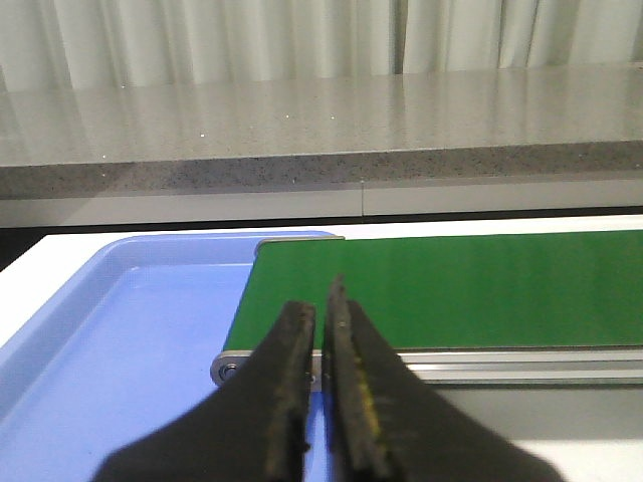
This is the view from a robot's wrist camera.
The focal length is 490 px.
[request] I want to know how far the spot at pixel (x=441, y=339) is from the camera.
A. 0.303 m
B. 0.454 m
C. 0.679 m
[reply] A
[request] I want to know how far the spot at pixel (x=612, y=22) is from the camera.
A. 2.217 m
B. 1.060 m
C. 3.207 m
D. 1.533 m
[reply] B
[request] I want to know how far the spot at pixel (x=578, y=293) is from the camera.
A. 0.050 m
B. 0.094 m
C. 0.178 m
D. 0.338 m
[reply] D
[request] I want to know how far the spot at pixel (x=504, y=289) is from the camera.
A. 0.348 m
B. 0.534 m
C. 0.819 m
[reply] A
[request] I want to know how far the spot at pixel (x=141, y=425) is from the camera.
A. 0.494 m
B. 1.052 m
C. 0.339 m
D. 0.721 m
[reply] C
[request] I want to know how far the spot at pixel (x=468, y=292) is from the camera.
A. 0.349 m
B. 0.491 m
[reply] A
